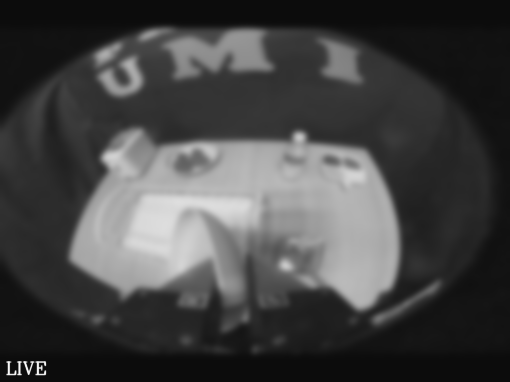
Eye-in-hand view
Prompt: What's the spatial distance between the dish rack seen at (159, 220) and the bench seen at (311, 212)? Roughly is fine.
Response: 43 centimetres

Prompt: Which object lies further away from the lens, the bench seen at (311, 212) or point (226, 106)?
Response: Point (226, 106)

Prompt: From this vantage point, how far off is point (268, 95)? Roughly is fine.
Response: 51 centimetres

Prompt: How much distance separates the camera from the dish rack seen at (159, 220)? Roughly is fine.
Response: 44 centimetres

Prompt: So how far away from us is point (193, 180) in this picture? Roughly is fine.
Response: 53 centimetres

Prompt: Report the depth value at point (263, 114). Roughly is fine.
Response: 58 centimetres

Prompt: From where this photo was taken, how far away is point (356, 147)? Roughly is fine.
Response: 64 centimetres

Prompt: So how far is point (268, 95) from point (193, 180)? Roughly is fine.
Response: 42 centimetres

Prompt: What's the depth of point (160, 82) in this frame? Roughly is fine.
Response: 45 centimetres

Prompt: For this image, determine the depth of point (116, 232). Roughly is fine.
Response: 41 centimetres

